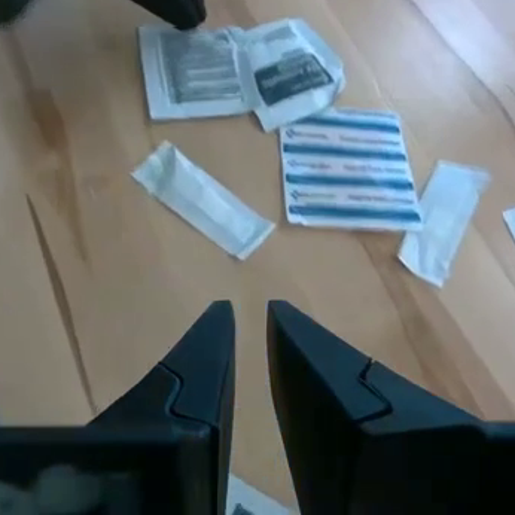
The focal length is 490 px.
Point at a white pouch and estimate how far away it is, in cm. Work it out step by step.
Pixel: (204, 200)
Edges: (147, 158), (257, 245)
Apparent span = sqrt((257 - 147)^2 + (245 - 158)^2) = 140 px
Real span ≈ 6.0 cm
Distance from the camera = focal length * real span / apparent span = 490 * 6.0 / 140 = 21.0 cm
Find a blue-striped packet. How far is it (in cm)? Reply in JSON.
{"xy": [344, 167], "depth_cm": 21.6}
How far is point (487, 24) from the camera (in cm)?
26.9
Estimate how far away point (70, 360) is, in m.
0.167
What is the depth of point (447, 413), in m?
0.060
